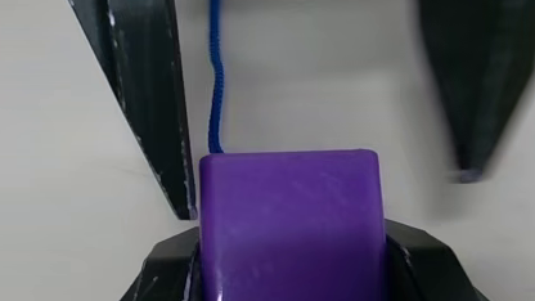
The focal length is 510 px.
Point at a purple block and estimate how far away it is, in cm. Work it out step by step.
Pixel: (293, 239)
Edges: (200, 247), (384, 241)
Apparent size = sqrt((384 - 200)^2 + (247 - 241)^2) = 184 px
Actual size: about 2.9 cm
Distance from the camera = focal length * actual size / apparent size = 510 * 2.9 / 184 = 8.0 cm
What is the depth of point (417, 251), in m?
0.077
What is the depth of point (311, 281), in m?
0.077
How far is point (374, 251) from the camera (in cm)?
7.8
